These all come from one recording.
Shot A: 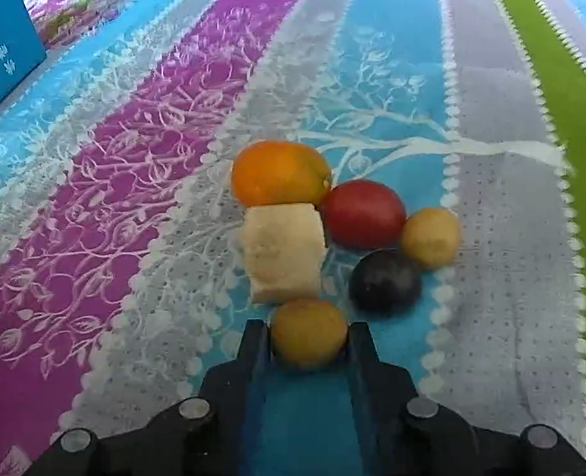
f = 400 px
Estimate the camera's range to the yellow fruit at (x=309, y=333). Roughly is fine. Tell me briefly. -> It's 11 cm away.
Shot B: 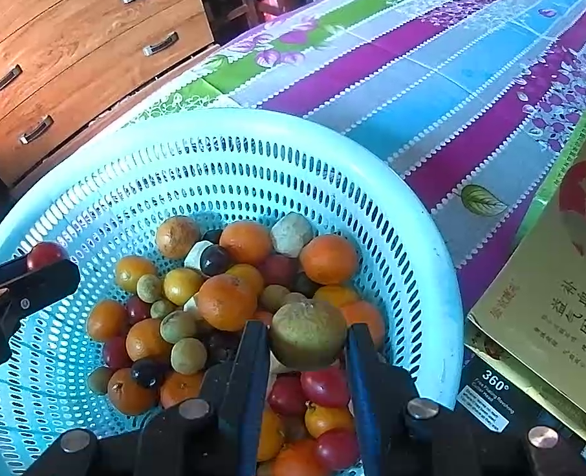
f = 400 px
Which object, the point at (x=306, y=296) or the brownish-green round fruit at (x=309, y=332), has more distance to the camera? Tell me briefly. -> My answer is the point at (x=306, y=296).
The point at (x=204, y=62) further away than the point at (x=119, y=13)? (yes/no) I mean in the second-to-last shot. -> no
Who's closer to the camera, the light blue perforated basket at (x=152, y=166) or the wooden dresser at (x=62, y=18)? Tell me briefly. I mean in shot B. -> The light blue perforated basket.
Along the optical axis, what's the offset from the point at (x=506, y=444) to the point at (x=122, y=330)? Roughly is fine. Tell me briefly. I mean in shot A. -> by 7 cm
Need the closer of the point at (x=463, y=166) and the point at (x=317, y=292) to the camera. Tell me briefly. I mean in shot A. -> The point at (x=317, y=292) is closest.
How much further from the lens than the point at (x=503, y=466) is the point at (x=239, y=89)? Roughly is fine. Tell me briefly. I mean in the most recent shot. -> It's 43 cm deeper.
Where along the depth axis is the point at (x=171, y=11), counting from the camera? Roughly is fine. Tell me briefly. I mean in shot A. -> I'd say 29 cm.
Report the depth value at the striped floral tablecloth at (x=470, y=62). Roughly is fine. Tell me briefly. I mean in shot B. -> Approximately 47 cm.
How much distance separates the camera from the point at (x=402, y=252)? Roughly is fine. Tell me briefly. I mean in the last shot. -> I'd say 24 cm.
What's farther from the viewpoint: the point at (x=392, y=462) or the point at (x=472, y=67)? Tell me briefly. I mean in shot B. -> That would be the point at (x=472, y=67).
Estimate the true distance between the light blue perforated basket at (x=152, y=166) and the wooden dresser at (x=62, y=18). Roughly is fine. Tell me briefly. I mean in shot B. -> Close to 81 cm.
